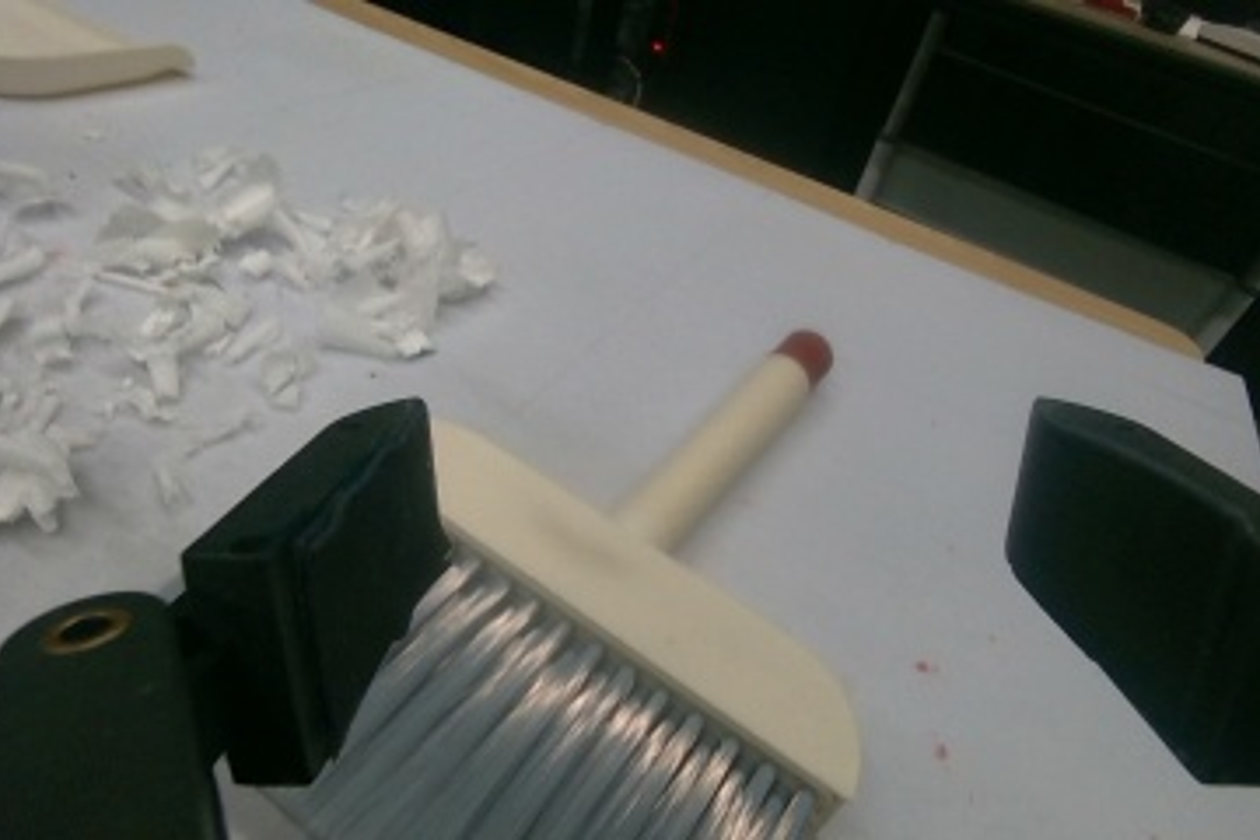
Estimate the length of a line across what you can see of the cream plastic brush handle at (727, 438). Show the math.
Actual size ~ 2.1 cm
Edge pixels: (708, 420), (751, 461)
Apparent size = sqrt((751 - 708)**2 + (461 - 420)**2) = 59 px
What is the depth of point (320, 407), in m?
0.248
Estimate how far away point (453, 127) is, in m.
0.437
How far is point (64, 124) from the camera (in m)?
0.346
